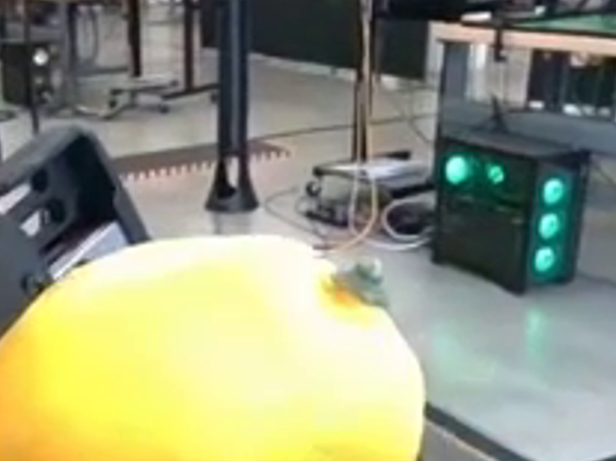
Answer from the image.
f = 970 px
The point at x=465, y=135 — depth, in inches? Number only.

147.5

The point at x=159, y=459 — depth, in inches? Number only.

3.5

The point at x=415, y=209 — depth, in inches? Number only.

162.5

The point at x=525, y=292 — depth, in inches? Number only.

139.2

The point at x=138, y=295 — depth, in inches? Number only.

3.8

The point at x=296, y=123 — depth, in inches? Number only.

211.7

